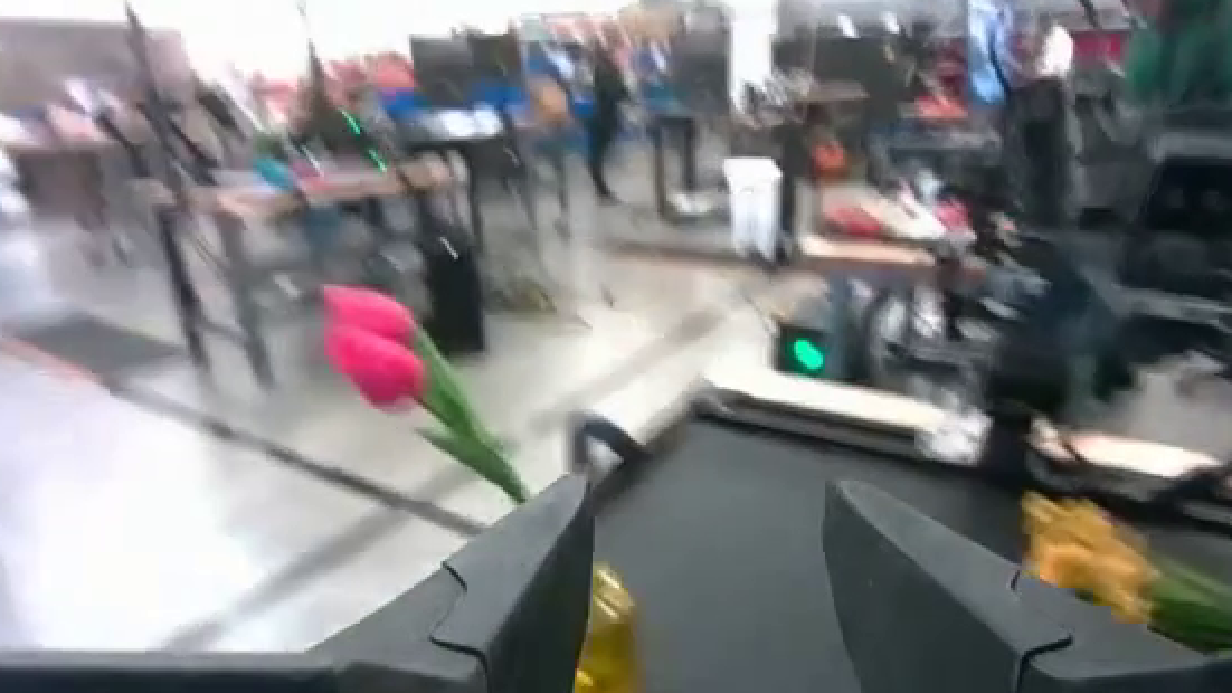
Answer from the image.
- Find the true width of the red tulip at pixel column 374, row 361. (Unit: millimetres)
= 28
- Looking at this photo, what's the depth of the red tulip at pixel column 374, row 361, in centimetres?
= 36.1
